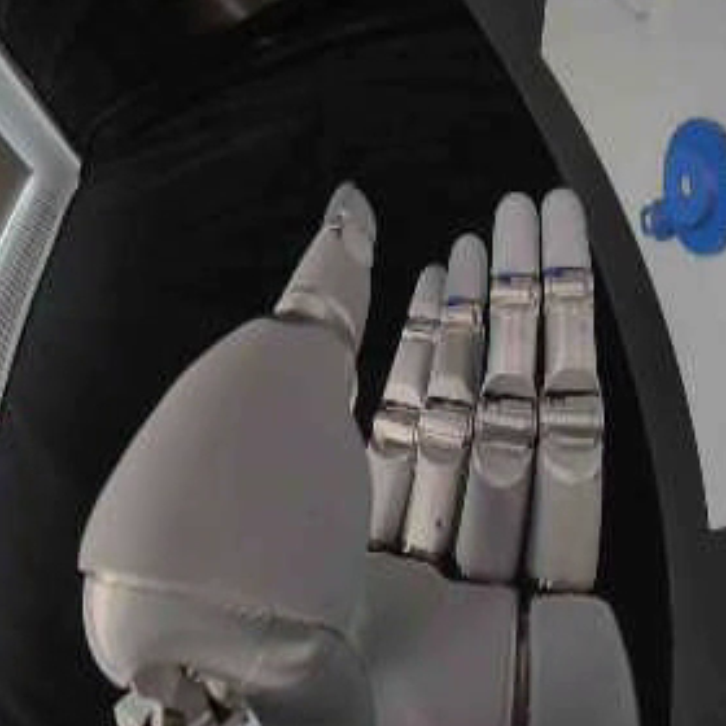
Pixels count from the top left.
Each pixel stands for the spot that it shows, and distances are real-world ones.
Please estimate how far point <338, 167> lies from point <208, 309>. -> I get 0.433 metres.
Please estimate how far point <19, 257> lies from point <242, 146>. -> I get 1.105 metres.
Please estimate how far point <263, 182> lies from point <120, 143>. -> I get 0.973 metres.
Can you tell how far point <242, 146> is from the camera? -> That's 0.952 metres.
